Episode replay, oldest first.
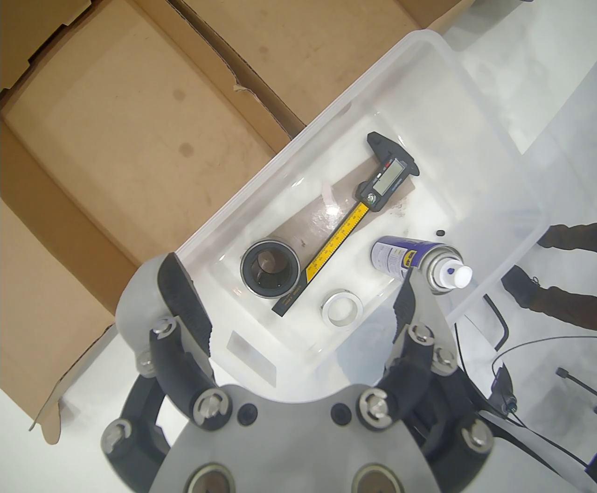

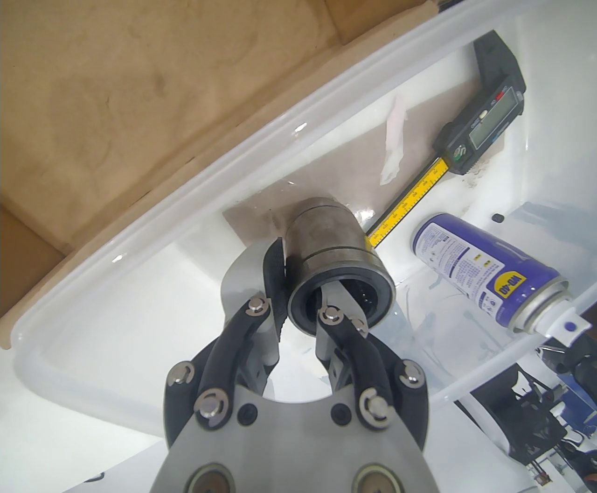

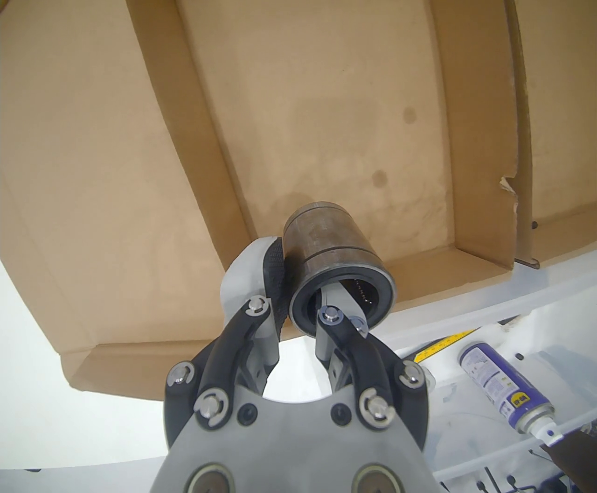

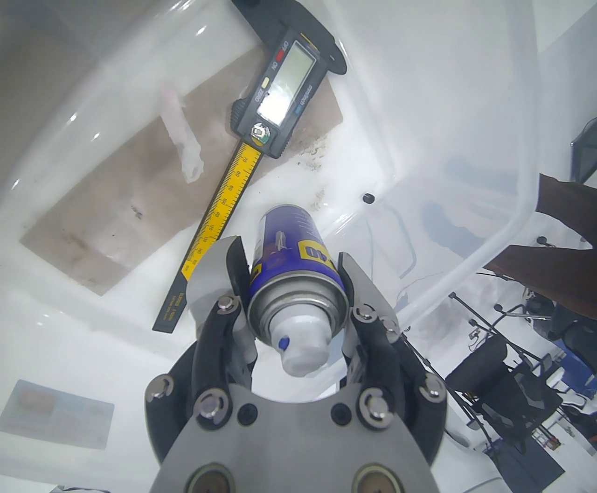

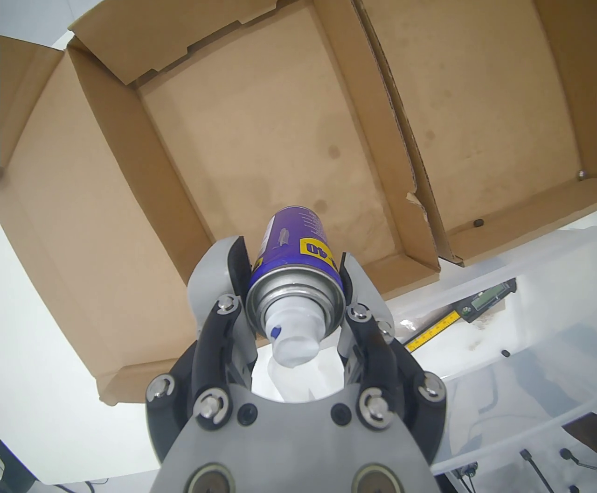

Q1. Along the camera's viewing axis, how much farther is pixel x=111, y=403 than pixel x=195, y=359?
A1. Approximately 6.6 inches.

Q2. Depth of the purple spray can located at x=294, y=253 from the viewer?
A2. Approximately 4.1 inches.

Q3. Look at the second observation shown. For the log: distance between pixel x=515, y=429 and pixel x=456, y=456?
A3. Approximately 69.9 inches.

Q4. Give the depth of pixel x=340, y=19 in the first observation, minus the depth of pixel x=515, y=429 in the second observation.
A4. -41.9 inches.

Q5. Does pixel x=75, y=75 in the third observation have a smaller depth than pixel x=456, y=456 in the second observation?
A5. Yes.

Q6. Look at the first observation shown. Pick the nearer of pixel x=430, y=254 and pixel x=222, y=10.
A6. Pixel x=430, y=254.

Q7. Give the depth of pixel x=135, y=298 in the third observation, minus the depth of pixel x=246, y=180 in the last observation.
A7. -2.0 inches.

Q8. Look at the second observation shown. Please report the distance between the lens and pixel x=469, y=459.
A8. Approximately 12.3 inches.

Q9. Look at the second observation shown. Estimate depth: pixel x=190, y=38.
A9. Approximately 3.9 inches.

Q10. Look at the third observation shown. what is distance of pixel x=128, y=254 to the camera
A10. Approximately 7.0 inches.

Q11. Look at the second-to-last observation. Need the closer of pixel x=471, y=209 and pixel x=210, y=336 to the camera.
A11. Pixel x=210, y=336.

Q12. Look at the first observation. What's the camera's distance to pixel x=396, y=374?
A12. Approximately 2.8 inches.

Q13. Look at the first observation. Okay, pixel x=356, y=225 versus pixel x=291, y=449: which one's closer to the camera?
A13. Pixel x=291, y=449.

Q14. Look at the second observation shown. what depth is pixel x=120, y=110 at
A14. Approximately 4.2 inches.

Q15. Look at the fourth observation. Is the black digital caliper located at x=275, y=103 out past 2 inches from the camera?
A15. Yes.

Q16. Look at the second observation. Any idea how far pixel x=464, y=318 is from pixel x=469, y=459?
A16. Approximately 13.0 inches.

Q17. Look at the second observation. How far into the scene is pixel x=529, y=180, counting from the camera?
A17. Approximately 7.5 inches.

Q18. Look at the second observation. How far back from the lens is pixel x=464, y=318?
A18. Approximately 7.0 inches.

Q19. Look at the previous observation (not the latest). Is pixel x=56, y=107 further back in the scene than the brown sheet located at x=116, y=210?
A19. No.

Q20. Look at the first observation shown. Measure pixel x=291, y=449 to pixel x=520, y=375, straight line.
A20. Approximately 67.9 inches.

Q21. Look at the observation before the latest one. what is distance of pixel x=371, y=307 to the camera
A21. Approximately 3.8 inches.

